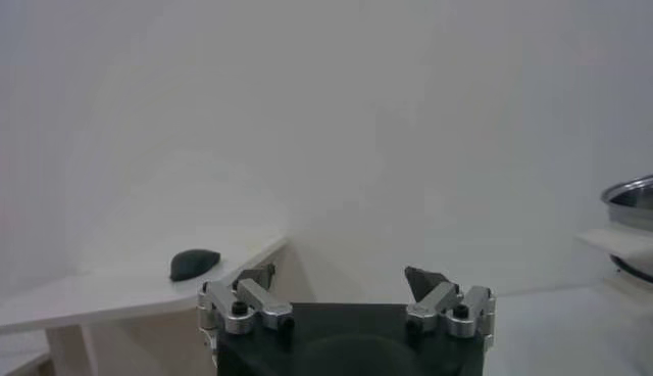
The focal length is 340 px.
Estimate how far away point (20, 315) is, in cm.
56.4
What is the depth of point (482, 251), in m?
0.67
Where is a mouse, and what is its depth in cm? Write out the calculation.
Position in the image: (194, 262)
Edges: (170, 269), (219, 255)
Apparent size = sqrt((219 - 170)^2 + (269 - 255)^2) = 51 px
Physical size ≈ 8.4 cm
Depth = focal length * physical size / apparent size = 340 * 8.4 / 51 = 56.0 cm
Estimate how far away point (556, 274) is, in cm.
64.3
